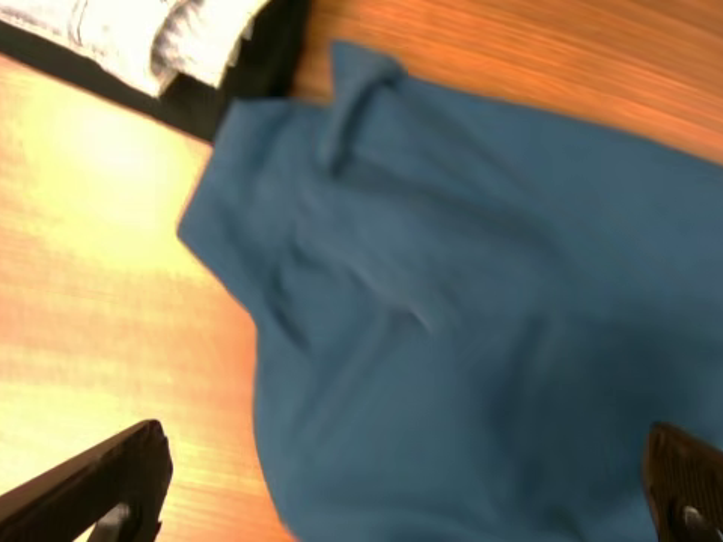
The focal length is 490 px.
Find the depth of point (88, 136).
34.8 cm
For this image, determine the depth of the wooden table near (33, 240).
35.5 cm
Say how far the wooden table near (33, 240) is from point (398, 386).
27.6 cm
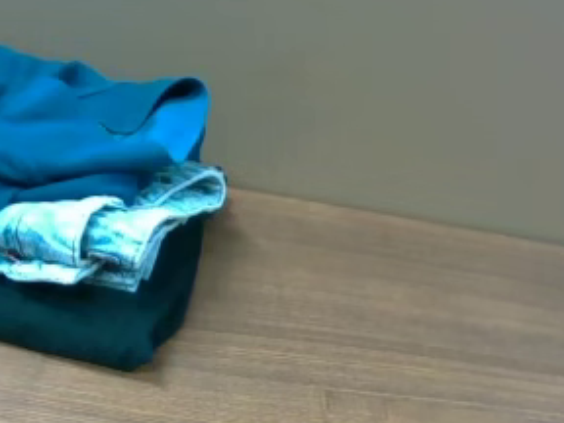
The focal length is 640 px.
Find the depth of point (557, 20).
56.9 cm
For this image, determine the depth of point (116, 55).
57.2 cm
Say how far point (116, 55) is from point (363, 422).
38.6 cm
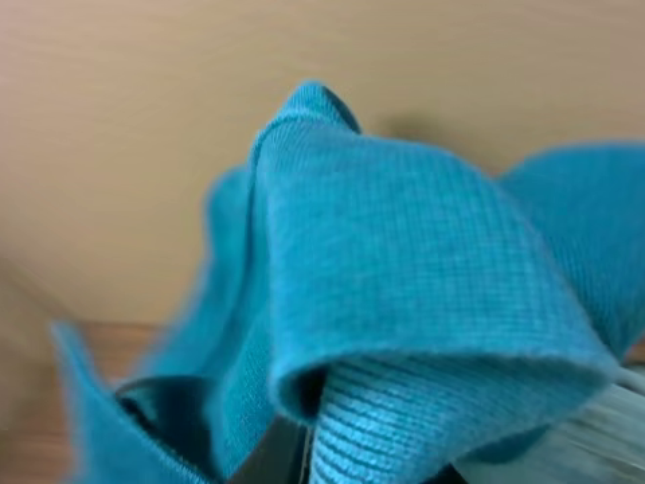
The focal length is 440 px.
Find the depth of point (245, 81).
18.7 cm
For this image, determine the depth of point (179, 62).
19.0 cm
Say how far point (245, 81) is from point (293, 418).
15.3 cm
